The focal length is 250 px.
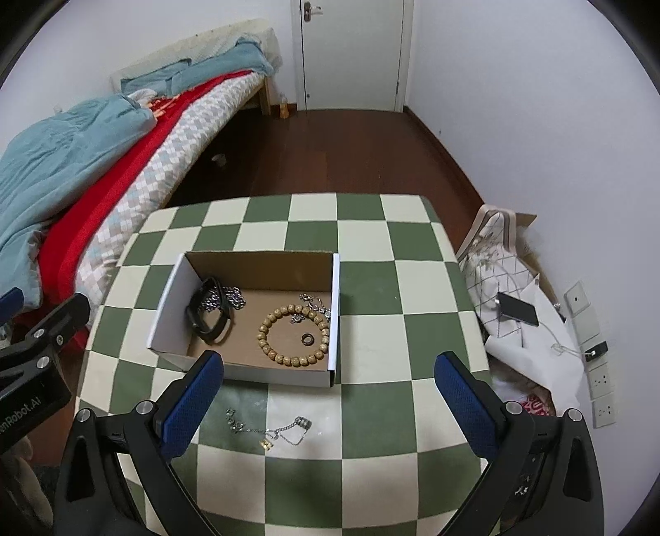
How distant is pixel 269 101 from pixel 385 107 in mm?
991

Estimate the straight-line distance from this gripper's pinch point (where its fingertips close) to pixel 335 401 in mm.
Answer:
132

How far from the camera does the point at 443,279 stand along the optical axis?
0.312m

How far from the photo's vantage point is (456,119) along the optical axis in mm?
1072

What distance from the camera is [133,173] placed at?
0.460 meters

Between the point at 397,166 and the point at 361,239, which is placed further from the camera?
the point at 397,166

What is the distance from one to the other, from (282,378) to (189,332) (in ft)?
0.437

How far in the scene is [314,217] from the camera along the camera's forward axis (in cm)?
37.8

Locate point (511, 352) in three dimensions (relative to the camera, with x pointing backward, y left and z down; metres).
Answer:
(-0.459, -0.422, 0.168)

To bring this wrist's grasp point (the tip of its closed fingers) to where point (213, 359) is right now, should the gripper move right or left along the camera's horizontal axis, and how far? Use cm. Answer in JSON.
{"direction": "left", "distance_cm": 4.9}

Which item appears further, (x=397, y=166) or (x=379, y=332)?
(x=397, y=166)

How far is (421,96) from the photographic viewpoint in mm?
1434

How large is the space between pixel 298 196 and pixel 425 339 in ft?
0.973

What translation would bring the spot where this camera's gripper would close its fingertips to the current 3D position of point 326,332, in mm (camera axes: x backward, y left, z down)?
(-141, 4, 20)

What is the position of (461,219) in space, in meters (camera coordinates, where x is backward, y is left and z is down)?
(-1.029, -0.608, -0.277)

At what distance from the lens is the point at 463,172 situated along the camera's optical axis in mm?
1126

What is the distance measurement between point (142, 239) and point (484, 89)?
1351mm

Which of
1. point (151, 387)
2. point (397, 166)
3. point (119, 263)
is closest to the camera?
point (151, 387)

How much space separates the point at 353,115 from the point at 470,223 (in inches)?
53.65

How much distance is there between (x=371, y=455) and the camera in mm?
198

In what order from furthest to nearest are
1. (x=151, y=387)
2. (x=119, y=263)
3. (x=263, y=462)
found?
(x=119, y=263)
(x=151, y=387)
(x=263, y=462)

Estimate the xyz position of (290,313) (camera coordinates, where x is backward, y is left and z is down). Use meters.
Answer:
(-0.285, 0.043, 0.038)

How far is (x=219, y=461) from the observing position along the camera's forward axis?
7.44 inches

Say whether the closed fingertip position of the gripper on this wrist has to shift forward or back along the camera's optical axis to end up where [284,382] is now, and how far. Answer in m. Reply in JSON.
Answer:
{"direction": "forward", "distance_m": 0.101}

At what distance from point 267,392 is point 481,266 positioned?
24.45 inches

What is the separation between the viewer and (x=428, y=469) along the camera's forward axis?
18.4cm

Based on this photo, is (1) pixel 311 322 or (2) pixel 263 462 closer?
(2) pixel 263 462
